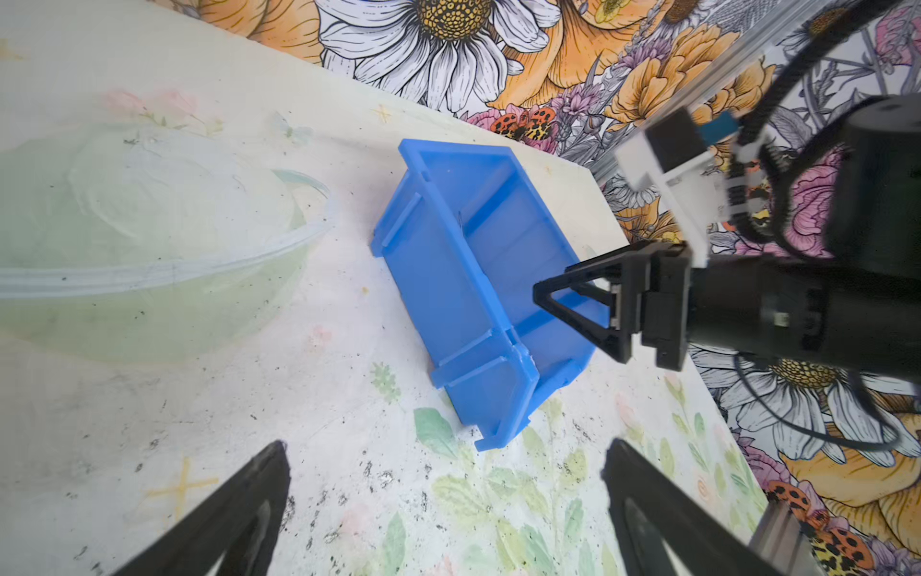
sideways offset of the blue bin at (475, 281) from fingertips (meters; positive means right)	+0.021
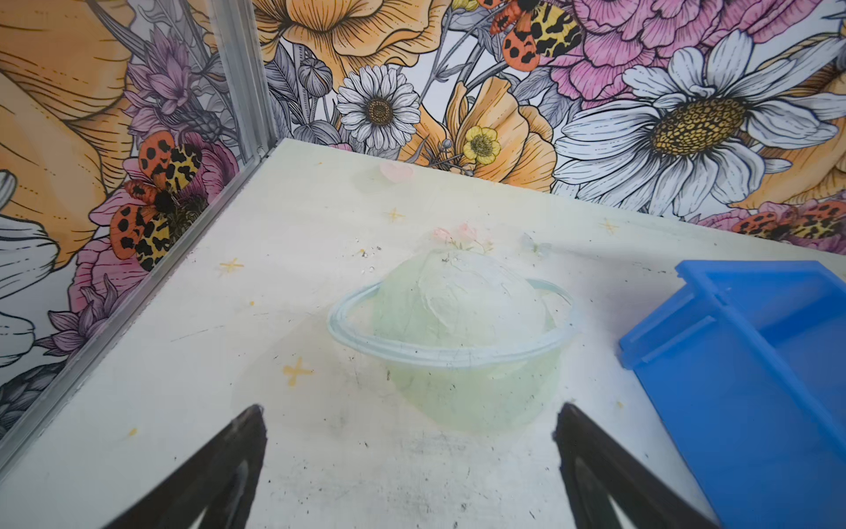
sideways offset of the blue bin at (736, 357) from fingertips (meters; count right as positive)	+0.236
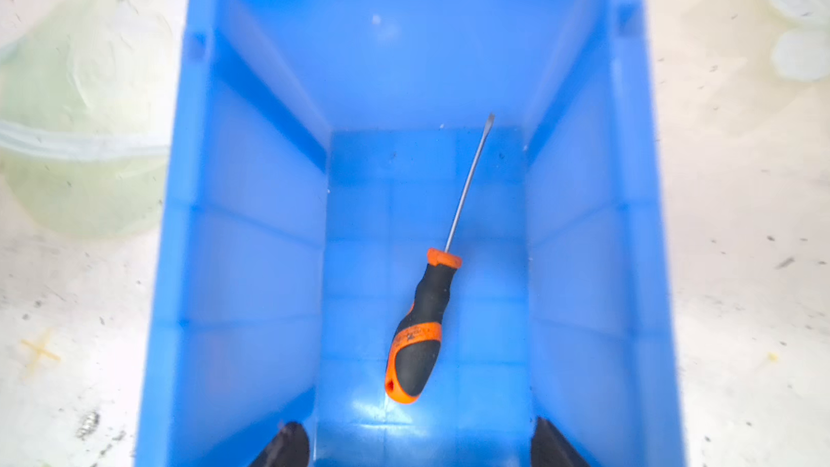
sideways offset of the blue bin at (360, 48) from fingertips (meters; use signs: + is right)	-0.023
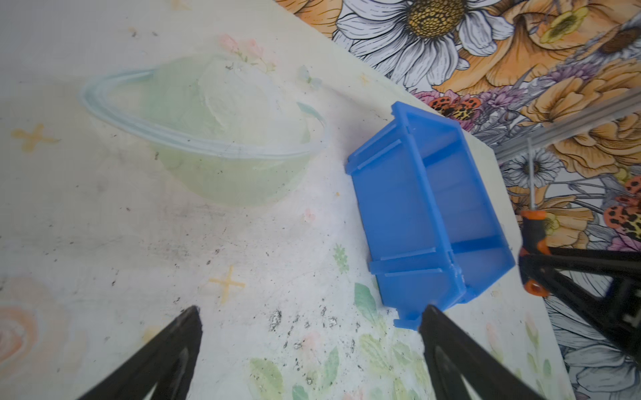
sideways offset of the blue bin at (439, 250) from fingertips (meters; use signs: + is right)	+0.129
